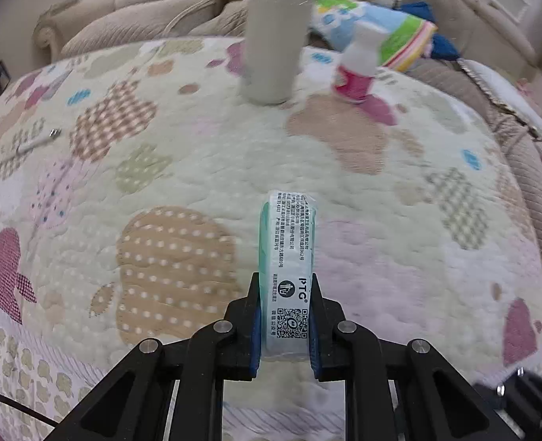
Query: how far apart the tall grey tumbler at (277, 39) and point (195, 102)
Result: 11.5 cm
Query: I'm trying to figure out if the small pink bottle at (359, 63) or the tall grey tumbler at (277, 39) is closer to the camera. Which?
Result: the tall grey tumbler
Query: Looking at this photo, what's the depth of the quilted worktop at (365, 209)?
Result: 20.1 cm
